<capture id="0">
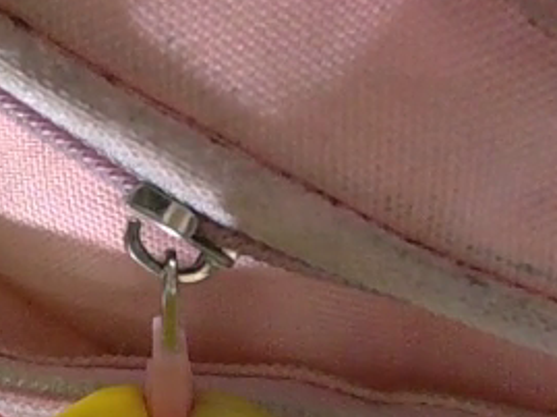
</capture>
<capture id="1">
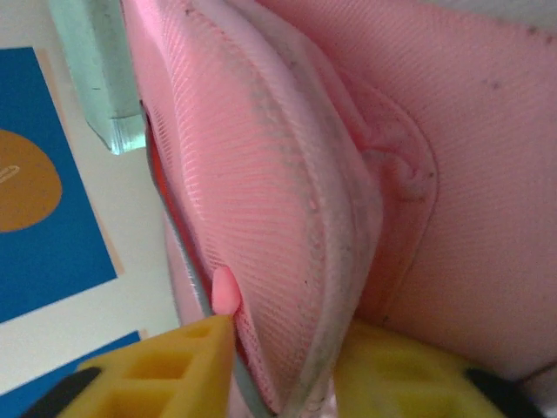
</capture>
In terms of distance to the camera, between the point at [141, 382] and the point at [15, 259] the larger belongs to the point at [15, 259].
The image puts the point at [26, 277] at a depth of 57 centimetres.
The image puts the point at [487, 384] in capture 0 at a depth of 12 centimetres.
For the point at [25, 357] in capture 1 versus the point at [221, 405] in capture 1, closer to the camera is the point at [221, 405] in capture 1.
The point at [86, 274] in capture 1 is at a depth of 62 centimetres.
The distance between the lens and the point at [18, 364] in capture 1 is 58 centimetres.
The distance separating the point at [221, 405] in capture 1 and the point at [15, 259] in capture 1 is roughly 65 centimetres.
